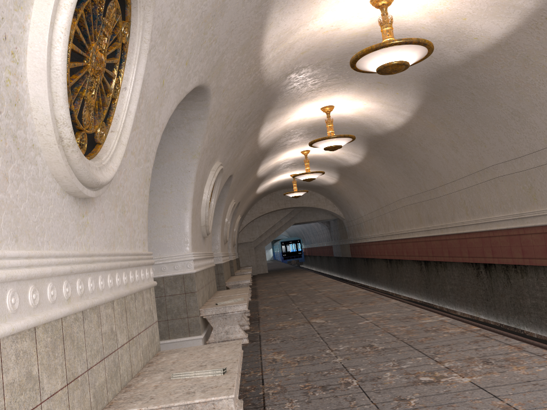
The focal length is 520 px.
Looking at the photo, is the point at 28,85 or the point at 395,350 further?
the point at 395,350

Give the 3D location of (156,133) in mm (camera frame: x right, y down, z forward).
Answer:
(-892, -543, 3978)

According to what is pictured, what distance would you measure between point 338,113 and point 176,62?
8.18 metres

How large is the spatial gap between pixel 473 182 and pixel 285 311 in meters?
4.77

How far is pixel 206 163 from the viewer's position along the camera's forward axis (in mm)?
7207

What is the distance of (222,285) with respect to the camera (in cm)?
1254

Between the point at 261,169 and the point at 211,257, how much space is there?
6.51 meters

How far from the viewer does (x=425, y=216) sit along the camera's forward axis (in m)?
14.3

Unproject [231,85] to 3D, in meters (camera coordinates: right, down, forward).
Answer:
(-0.50, -1.42, 6.18)

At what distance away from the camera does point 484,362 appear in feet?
14.1

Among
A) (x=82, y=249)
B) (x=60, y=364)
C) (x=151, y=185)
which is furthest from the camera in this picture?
(x=151, y=185)

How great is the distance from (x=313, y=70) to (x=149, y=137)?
5.20m

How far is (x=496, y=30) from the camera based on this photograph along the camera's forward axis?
675 cm

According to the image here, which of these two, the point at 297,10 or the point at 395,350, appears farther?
the point at 297,10

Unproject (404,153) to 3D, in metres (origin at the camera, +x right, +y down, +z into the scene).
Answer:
(3.28, -1.30, 13.07)

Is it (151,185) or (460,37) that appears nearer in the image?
(151,185)

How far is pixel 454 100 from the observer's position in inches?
359

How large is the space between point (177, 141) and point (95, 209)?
3.70 metres

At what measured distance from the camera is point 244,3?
4.63m

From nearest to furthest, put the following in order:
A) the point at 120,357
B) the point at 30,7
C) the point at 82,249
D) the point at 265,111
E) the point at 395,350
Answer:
the point at 30,7 < the point at 82,249 < the point at 120,357 < the point at 395,350 < the point at 265,111

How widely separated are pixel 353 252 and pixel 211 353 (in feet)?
73.6

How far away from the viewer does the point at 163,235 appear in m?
6.65

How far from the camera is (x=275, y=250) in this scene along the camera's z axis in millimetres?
59427
